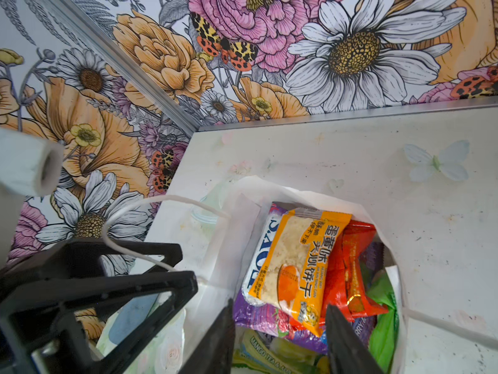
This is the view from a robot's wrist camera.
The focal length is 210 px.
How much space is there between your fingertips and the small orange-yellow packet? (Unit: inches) 3.7
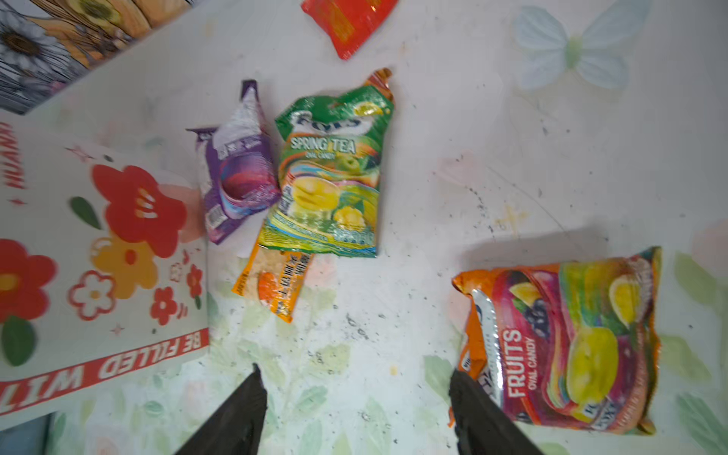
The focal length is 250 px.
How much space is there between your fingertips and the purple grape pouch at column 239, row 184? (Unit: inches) 9.7
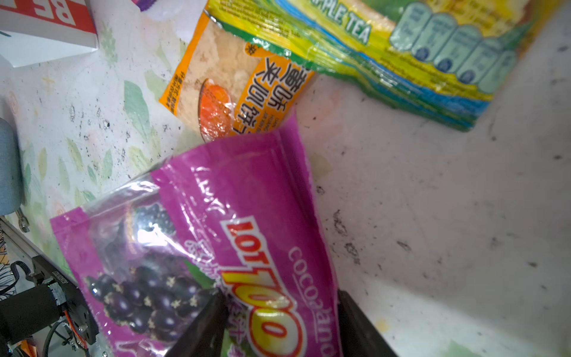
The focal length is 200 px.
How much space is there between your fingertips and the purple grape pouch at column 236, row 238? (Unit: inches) 1.7
